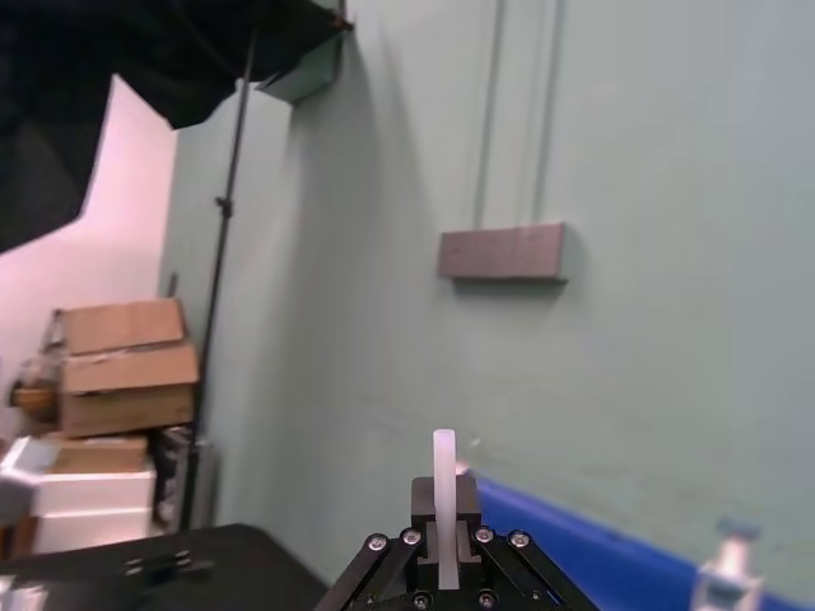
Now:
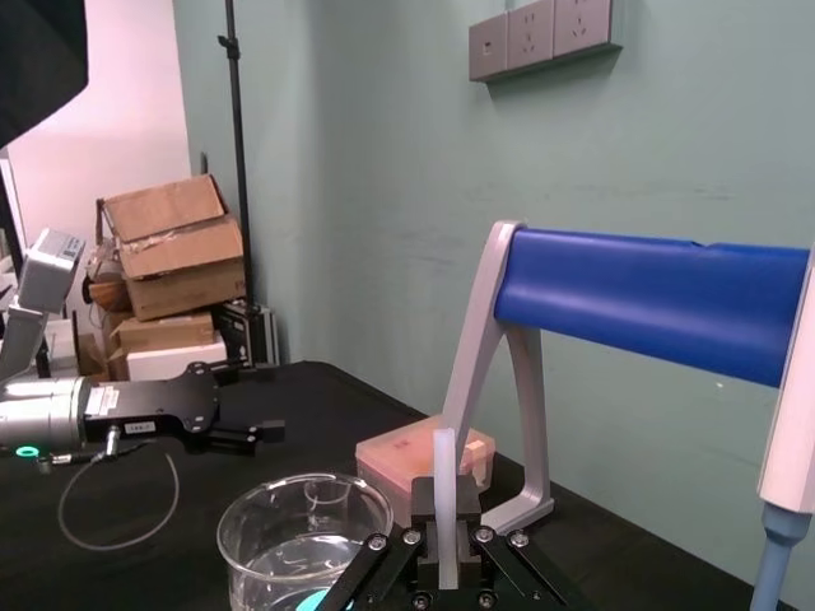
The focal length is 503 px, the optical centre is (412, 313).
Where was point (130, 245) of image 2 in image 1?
[78, 358]
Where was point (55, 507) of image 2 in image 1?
out of view
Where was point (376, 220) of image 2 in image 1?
[333, 376]
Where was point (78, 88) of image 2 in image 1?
[68, 217]
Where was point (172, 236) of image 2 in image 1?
[124, 354]
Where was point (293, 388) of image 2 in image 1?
[222, 560]
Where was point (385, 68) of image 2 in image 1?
[363, 243]
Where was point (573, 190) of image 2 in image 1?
[520, 391]
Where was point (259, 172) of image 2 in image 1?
[226, 304]
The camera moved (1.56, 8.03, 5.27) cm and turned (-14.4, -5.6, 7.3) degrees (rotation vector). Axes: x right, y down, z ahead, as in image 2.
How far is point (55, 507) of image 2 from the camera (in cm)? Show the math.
Same point in image 1: out of view, so can't triangulate
Estimated depth ≈ 47.8 cm
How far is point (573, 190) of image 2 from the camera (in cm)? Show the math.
Same point in image 1: (520, 391)
Lens distortion: small
Without the rotation = (520, 391) rotated by (14.4, 5.6, -7.3) degrees = (573, 247)
Parallax in y = 247 - 190 = 57 px
Pixels from centre = 247 - 313 = -66 px
Depth = (focal length * move down - pixels from centre * move ahead) / parallax = (503 * 8.03 - (-66) * 5.27) / 57 = (4039.09 - (-347.82)) / 57 = 4386.91 / 57 = 77.0 cm
